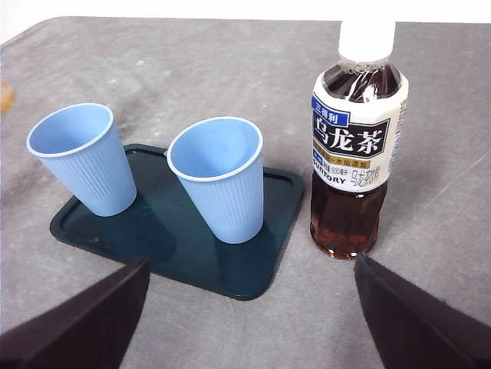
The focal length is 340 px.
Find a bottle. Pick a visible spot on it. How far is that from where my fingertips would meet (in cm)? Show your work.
Where the fingertips would meet: pixel (254, 266), depth ≈ 12.3 cm
Bottle: pixel (360, 94), depth ≈ 20.5 cm
Ahead = object depth - fingertip depth = 20.5 - 12.3 = 8.2 cm
Right of the fingertips ≈ 6.3 cm
Down from the fingertips ≈ -8.2 cm
Total distance = √(ahead² + right² + down²) = √(8.2² + 6.3² + (-8.2)²) = 13.2 cm
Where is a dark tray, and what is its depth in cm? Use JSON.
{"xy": [163, 227], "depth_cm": 37.2}
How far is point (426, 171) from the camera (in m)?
0.380
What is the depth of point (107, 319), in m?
0.093
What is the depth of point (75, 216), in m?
0.400
